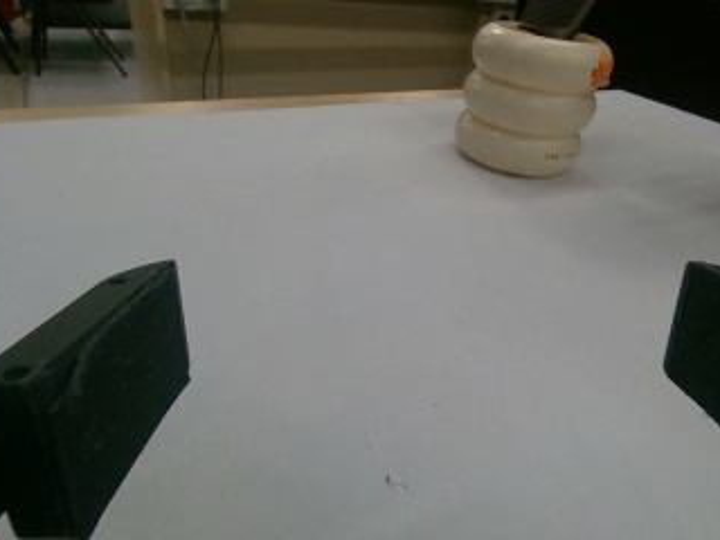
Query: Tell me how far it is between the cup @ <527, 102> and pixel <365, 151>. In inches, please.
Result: Roughly 5.0 inches in a straight line.
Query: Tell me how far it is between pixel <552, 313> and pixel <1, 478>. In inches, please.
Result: Roughly 8.8 inches in a straight line.
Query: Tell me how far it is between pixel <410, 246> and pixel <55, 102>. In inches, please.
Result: Roughly 108.2 inches in a straight line.
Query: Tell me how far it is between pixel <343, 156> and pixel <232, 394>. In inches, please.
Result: Roughly 9.5 inches in a straight line.
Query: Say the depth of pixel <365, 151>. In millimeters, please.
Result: Close to 390 millimeters.
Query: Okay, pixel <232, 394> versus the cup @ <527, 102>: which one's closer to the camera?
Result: The nearer one is pixel <232, 394>.
